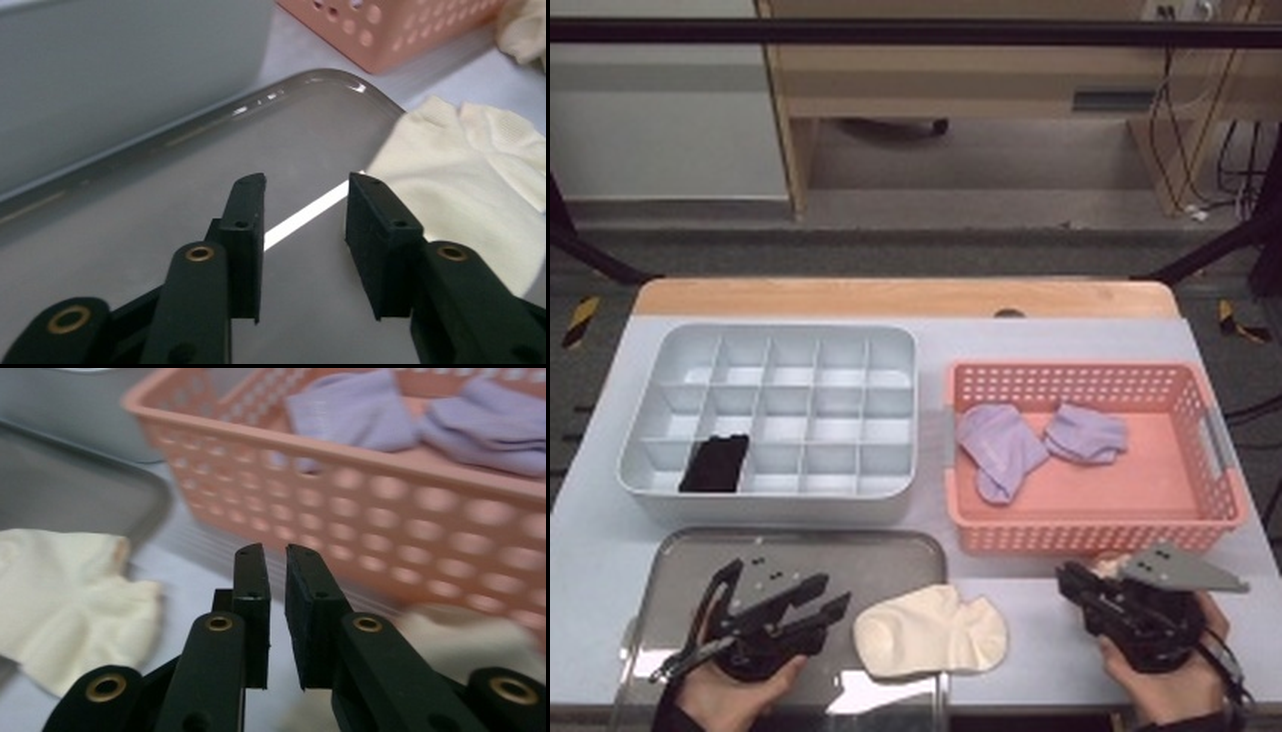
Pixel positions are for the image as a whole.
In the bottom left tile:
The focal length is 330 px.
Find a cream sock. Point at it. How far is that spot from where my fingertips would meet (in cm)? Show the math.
Where the fingertips would meet: at (272, 575), depth ~ 11.2 cm
Cream sock: at (54, 596), depth ~ 17.6 cm
Ahead = object depth - fingertip depth = 17.6 - 11.2 = 6.4 cm
Right of the fingertips ~ -11.2 cm
Down from the fingertips ~ 1.6 cm
Distance = sqrt(ahead**2 + right**2 + down**2) = sqrt(6.4**2 + (-11.2)**2 + 1.6**2) = 13.0 cm
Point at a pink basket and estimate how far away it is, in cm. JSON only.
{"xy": [411, 498], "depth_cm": 10.9}
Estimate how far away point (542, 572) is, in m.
0.10
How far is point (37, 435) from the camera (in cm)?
32.3
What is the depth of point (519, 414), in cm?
21.0
